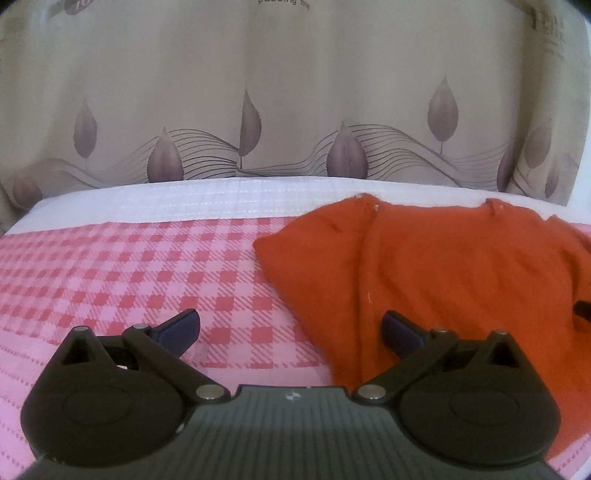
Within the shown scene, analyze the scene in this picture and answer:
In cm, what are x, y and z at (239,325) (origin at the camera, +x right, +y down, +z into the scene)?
(-3.4, 5.0, 16.5)

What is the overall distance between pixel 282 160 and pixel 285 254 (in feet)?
0.556

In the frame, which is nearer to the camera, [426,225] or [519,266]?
[519,266]

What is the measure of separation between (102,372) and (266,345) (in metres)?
0.107

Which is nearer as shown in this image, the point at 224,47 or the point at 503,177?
the point at 224,47

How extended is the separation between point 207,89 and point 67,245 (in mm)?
238

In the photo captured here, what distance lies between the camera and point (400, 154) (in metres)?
0.338

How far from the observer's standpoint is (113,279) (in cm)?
19.0

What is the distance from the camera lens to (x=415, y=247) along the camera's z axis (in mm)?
210

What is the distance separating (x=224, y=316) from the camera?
0.170m

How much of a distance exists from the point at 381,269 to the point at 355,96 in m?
0.221

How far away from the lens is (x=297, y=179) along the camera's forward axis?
0.334 meters

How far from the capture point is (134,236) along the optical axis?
239 millimetres

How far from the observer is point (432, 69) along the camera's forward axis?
0.264m

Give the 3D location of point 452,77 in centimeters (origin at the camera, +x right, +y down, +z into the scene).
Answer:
(20.9, -21.9, 26.7)

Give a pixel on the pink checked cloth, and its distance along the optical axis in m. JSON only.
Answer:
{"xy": [129, 266], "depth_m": 0.204}

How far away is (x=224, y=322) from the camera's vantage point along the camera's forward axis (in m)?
0.166

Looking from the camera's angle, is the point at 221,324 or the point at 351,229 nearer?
the point at 221,324
